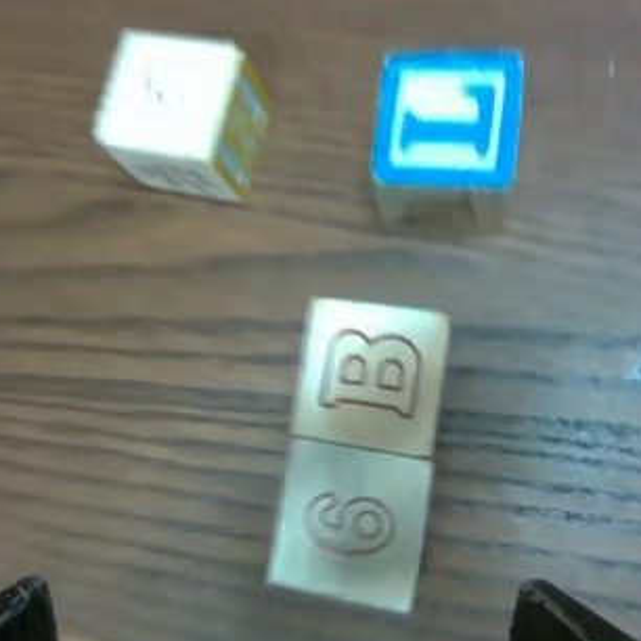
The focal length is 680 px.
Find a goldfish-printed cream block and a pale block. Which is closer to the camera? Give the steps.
Goldfish-printed cream block: pixel (185, 105), depth: about 16.0 cm
Pale block: pixel (348, 549), depth: about 13.6 cm
Compare the depths: 13.6 < 16.0
Answer: pale block
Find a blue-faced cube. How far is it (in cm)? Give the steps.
Position in the image: (449, 91)
Opposite edges: (444, 224), (451, 49)
Apparent size = sqrt((451 - 444)^2 + (224 - 49)^2) = 175 px
Actual size: about 3.8 cm
Distance from the camera = focal length * actual size / apparent size = 680 * 3.8 / 175 = 14.8 cm
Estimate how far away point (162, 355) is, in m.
0.184
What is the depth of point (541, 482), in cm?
15.7
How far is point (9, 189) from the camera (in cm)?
20.4
